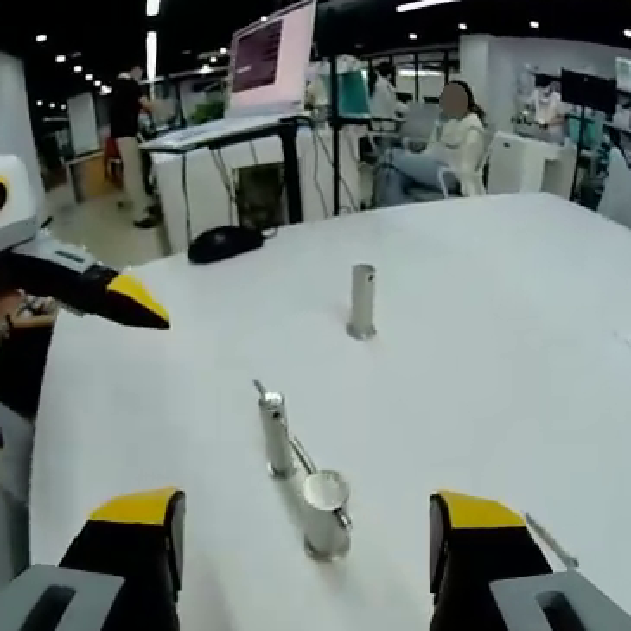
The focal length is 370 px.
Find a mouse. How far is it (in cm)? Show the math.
Position in the image: (225, 242)
Endpoints: (189, 251), (259, 233)
Size in the image = √((259 − 189)² + (251 − 233)²) = 72 px
Real size ≈ 10.2 cm
Depth = focal length × real size ÷ size in the image = 370 × 10.2 ÷ 72 = 52.4 cm
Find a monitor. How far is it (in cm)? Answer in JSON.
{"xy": [270, 52], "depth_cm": 59.0}
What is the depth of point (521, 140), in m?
2.399
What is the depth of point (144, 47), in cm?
392.6
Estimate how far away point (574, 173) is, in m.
2.659
